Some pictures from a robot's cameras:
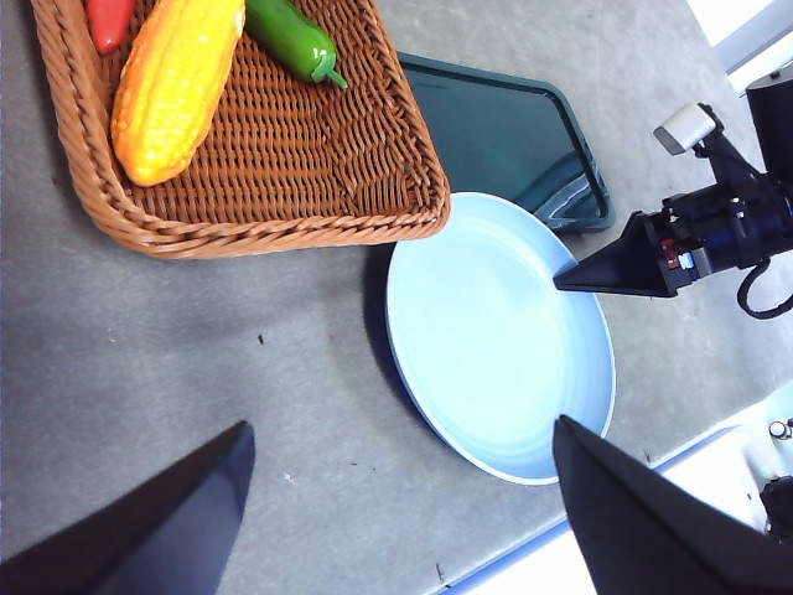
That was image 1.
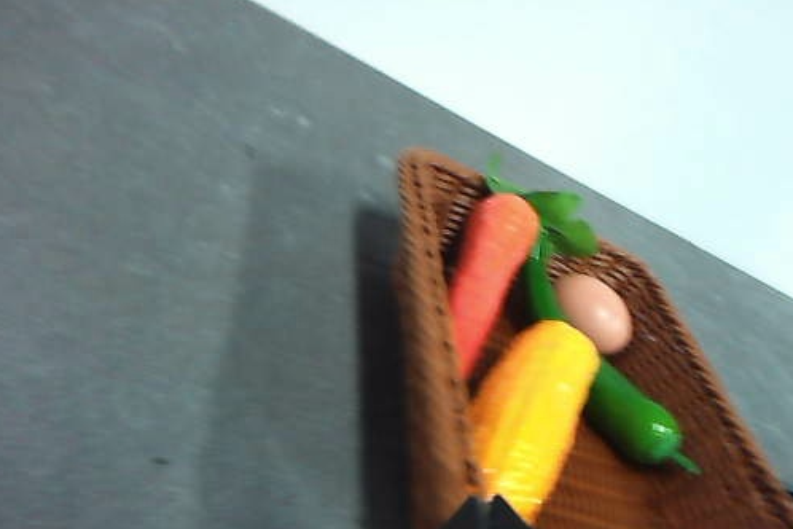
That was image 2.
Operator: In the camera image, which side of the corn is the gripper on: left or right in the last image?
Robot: Left.
